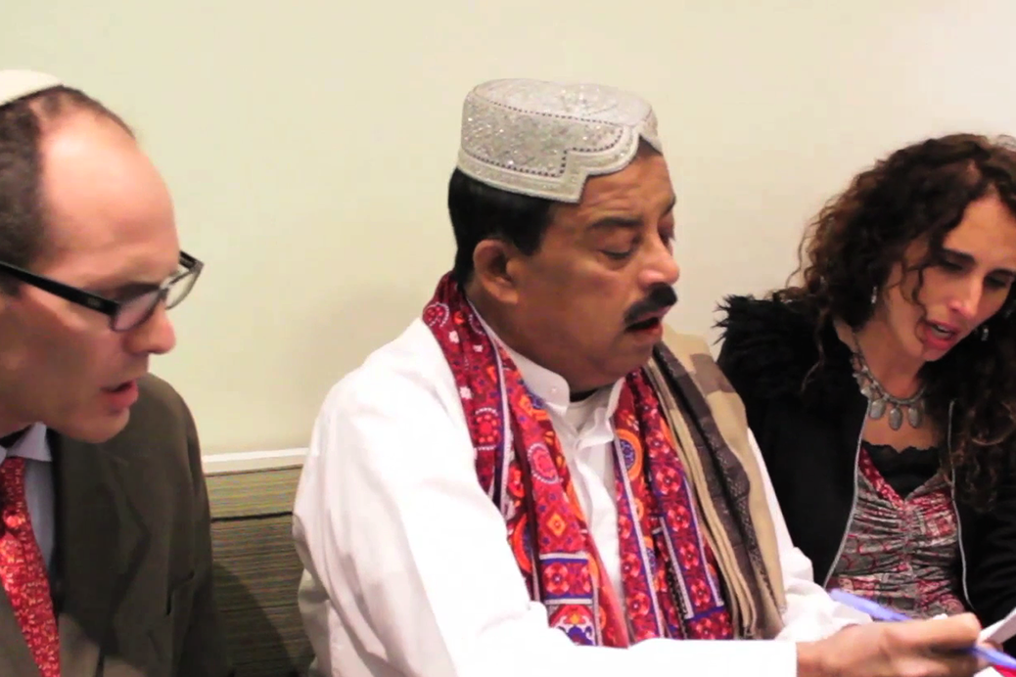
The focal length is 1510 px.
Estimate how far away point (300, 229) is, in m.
1.49
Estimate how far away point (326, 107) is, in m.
1.46
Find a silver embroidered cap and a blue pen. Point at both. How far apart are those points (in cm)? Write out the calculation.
Silver embroidered cap: pixel (551, 135), depth ≈ 118.1 cm
Blue pen: pixel (900, 616), depth ≈ 124.9 cm
Gap in the image plane ≈ 48.1 cm
Depth gap = 124.9 - 118.1 = 6.8 cm
Straight-line distance = √(gap in the image plane² + depth gap²) = √(48.1² + 6.8²) = 48.6 cm
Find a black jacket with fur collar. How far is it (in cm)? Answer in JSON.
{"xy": [827, 470], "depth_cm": 148.5}
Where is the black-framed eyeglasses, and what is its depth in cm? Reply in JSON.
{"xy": [111, 307], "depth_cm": 103.6}
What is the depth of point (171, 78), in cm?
141.4
